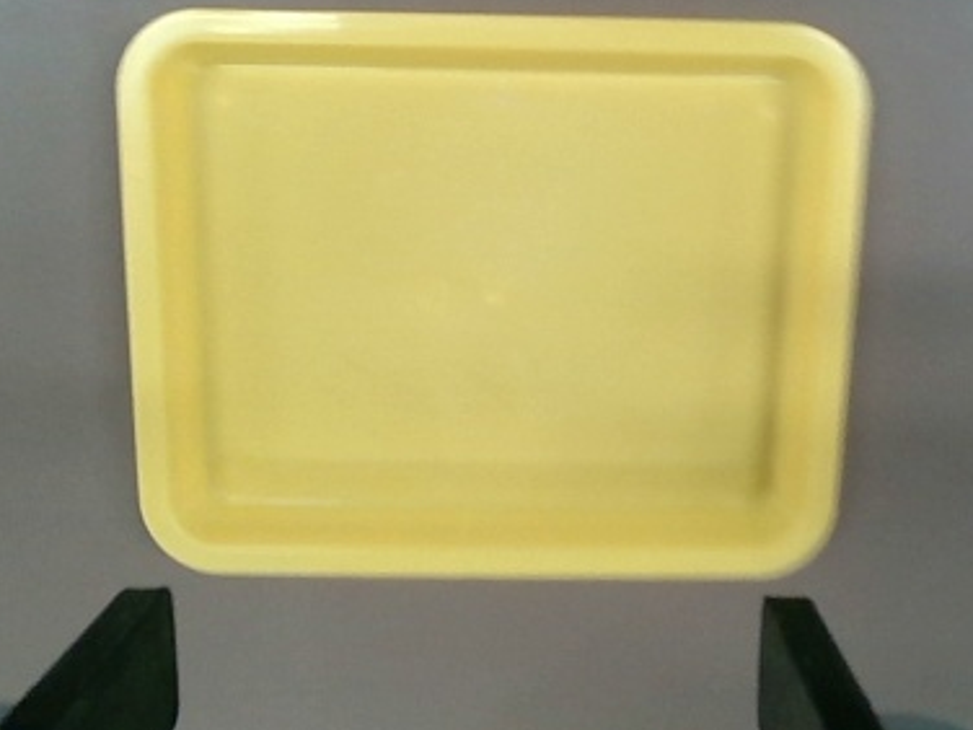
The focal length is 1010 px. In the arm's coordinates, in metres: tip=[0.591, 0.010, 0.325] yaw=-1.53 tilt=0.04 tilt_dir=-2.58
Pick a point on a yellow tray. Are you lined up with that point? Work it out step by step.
Yellow tray: at (495, 288)
Going straight down, the gripper lands at: (504, 280)
Offset right in the picture ≈ -0.004 m
Offset up in the picture ≈ -0.004 m
Picture right, in the arm's axes = (cos(yaw), sin(yaw)) = (cos(-1.53), sin(-1.53)) = (0.041, -0.999)
Picture up, in the arm's axes = (-sin(yaw), cos(yaw)) = (0.999, 0.041)
Move = offset right · picture right + offset up · picture up = -0.004 · (0.041, -0.999) + (-0.004) · (0.999, 0.041) = (-0.004, 0.004) m
Target = tip + move = (0.591, 0.010) + (-0.004, 0.004) = (0.587, 0.014) m
Length of the move = √((-0.004)² + 0.004²) = 0.006 m
Lined up (within 0.02 m)? 0.006 < 0.02, so yes
